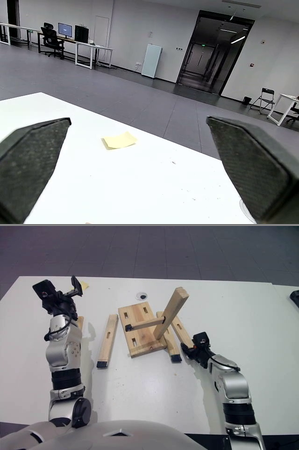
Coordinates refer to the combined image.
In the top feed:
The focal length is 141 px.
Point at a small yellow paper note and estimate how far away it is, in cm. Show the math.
Pixel: (119, 140)
Opposite edges: (104, 144), (134, 137)
Size in pixels = sqrt((134 - 104)^2 + (144 - 137)^2) = 31 px
Physical size: about 9.2 cm
Distance from the camera = focal length * physical size / size in pixels = 141 * 9.2 / 31 = 41.8 cm
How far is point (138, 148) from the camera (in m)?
0.393
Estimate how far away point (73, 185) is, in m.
0.253
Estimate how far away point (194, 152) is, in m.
0.440
